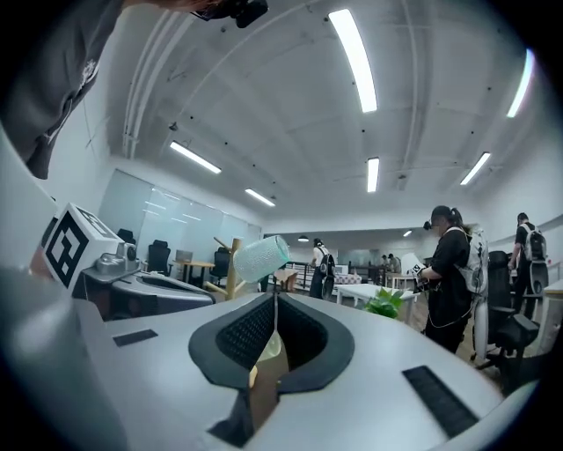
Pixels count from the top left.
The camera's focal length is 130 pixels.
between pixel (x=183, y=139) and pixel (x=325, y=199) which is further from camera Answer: Pixel (x=325, y=199) is deeper.
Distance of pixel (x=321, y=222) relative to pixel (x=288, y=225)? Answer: 1.34 m or so.
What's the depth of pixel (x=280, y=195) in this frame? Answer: 5.31 m from the camera.
